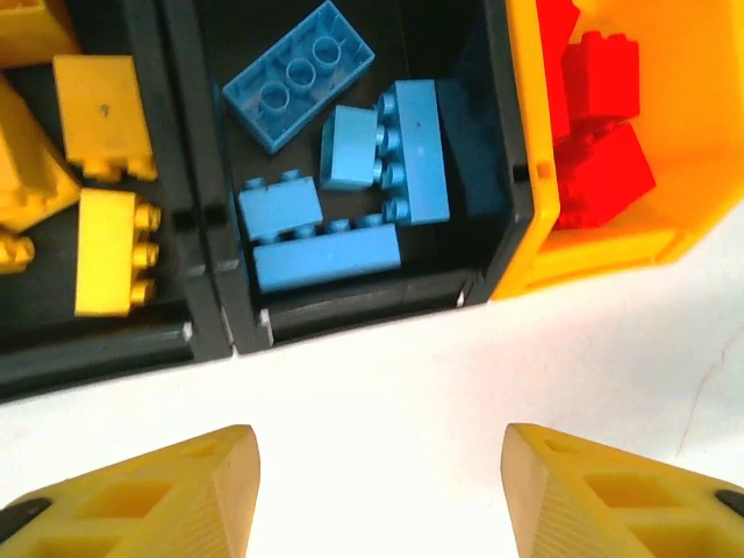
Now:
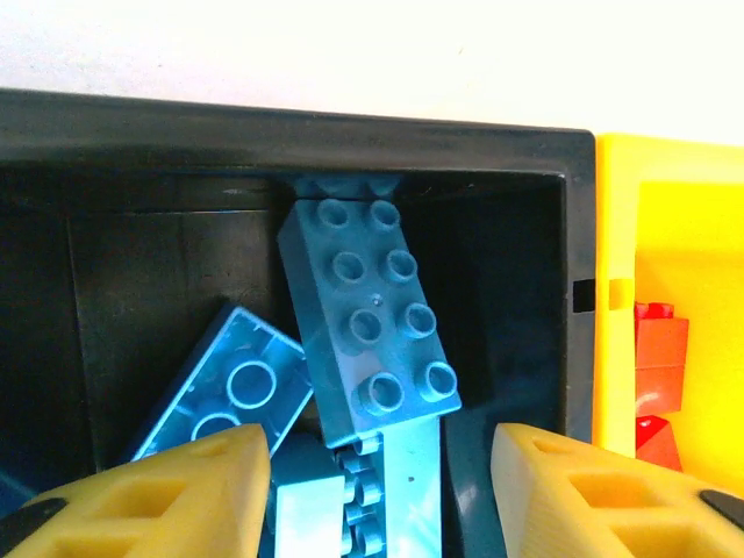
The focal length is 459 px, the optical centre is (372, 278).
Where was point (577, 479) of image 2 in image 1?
on the gripper
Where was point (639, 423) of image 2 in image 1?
[605, 127]
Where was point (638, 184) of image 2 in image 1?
out of view
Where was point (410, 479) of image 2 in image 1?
[418, 124]
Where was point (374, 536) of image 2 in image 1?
[398, 164]
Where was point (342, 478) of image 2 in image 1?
[371, 114]
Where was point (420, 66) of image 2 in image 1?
out of view
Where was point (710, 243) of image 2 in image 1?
out of view
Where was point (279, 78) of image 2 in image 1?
out of view
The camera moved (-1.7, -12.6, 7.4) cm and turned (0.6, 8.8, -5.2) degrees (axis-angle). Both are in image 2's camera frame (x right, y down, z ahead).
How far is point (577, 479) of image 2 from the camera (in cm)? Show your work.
Same point in image 1: it moves with the camera, so can't triangulate
Depth ≈ 7.0 cm
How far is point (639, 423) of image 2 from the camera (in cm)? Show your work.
Same point in image 1: (605, 127)
Lens distortion: small
Corrected for the turn = (605, 127) rotated by (-0.6, -8.8, 5.2) degrees = (533, 159)
Shift in y = 159 - 423 = -264 px
Pixels from centre = 159 - 278 = -119 px
Depth = (focal length × move down - pixels from centre × move ahead) / shift = (459 × (-12.6) - (-119) × 7.4) / (-264) = (-5783.4 - (-880.6)) / (-264) = -4902.8 / (-264) = 18.6 cm
